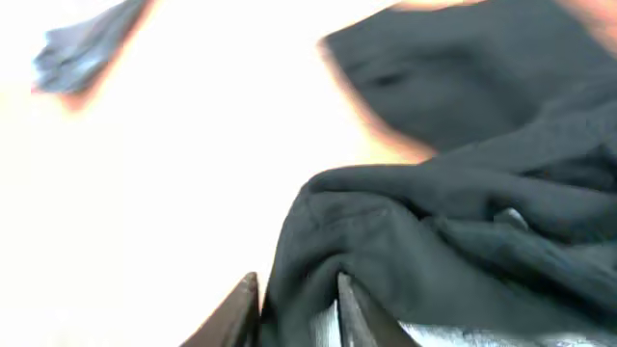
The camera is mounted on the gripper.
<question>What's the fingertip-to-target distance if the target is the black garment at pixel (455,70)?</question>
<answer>Measured at the fingertips, my distance to the black garment at pixel (455,70) is 0.239 meters.</answer>
